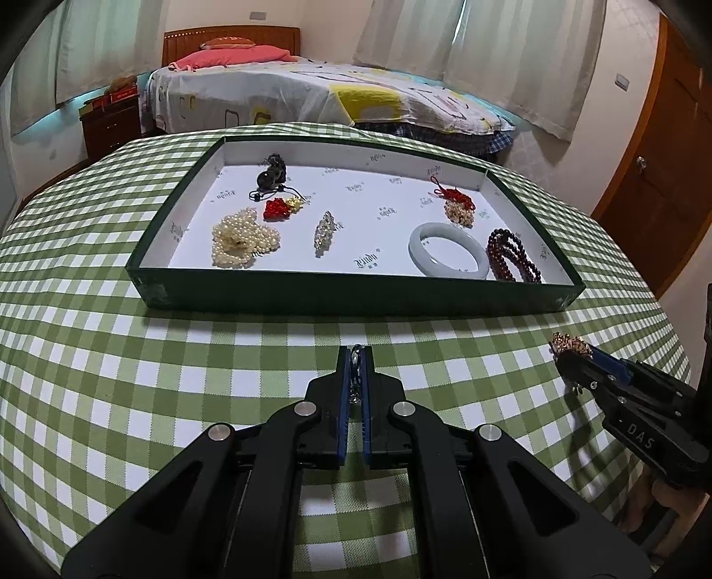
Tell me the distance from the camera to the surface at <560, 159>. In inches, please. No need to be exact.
47

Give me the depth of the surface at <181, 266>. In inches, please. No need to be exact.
6

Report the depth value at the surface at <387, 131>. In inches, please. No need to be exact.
23

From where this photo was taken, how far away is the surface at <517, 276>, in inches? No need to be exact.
9

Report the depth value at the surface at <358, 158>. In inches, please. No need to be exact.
11

